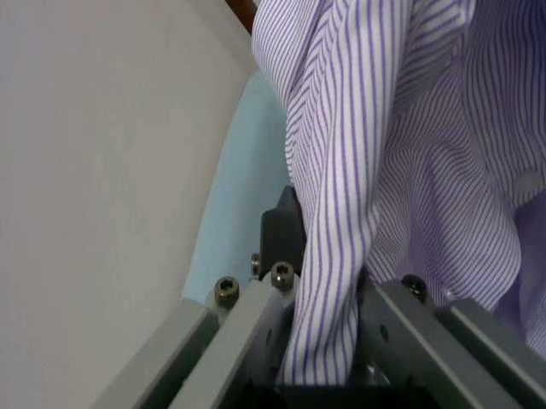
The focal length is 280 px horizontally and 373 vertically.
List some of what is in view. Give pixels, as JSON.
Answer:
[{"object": "fabric", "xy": [409, 153]}]

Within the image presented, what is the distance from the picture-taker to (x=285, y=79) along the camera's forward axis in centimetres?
14.3

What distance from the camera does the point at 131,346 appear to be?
1.480ft

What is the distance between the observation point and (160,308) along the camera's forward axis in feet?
1.62
